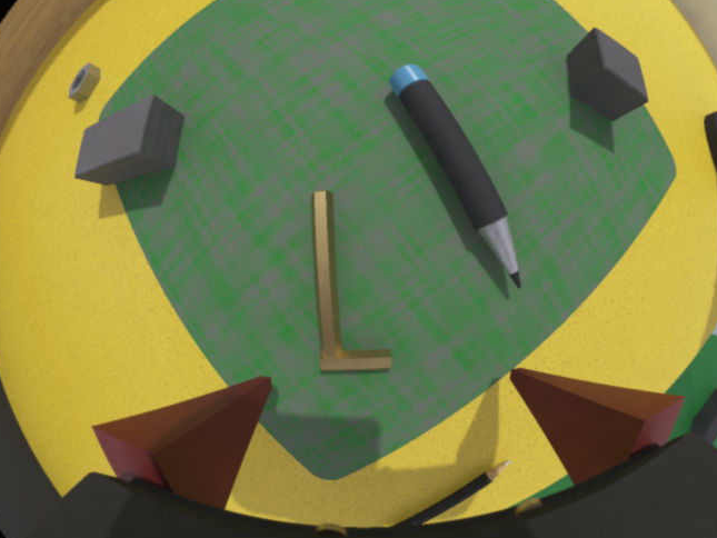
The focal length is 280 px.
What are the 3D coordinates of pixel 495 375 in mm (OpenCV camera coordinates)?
(68, 53, 122)

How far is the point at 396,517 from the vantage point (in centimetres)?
13.0

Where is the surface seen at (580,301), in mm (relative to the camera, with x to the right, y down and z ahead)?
(119, 17, 117)

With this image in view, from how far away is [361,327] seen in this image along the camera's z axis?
12.5 centimetres

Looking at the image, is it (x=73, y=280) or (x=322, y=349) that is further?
(x=73, y=280)

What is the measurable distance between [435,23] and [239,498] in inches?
12.94

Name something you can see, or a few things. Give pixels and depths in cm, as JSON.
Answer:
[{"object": "block", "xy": [130, 142], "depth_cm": 9.8}, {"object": "marker", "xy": [457, 162], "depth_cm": 10.4}, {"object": "hex key", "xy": [330, 296], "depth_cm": 11.7}, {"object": "pencil", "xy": [454, 497], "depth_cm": 12.1}]

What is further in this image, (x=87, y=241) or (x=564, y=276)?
(x=87, y=241)

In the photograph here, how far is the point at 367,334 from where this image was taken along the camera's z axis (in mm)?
125

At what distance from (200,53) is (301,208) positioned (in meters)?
0.138

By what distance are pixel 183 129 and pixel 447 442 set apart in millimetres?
230

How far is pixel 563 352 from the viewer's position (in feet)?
0.392

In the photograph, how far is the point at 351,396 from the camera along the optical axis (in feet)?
0.416

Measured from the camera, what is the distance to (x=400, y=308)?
12.4 centimetres

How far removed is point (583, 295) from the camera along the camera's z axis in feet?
0.382

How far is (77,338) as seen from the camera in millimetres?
144

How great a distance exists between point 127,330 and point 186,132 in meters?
0.128
